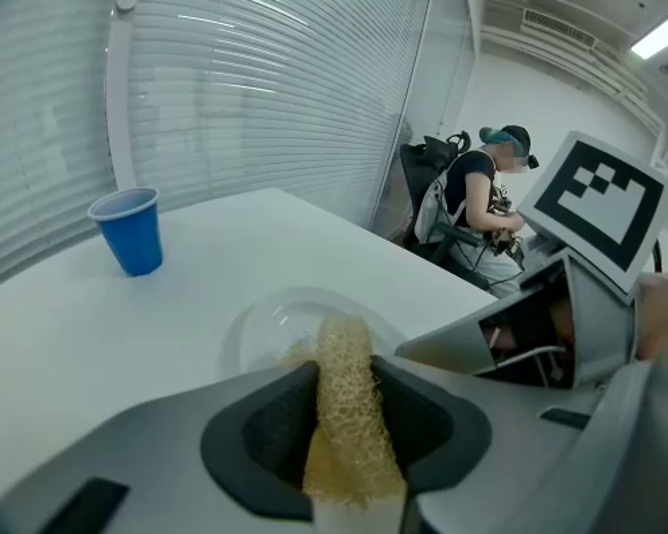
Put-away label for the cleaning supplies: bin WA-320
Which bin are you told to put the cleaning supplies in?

Bin WA-320

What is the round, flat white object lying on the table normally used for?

It is normally used for serving or holding food.

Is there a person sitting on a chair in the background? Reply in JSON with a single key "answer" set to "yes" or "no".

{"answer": "yes"}

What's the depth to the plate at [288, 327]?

Close to 16.2 centimeters.

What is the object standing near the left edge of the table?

It is a blue cup.

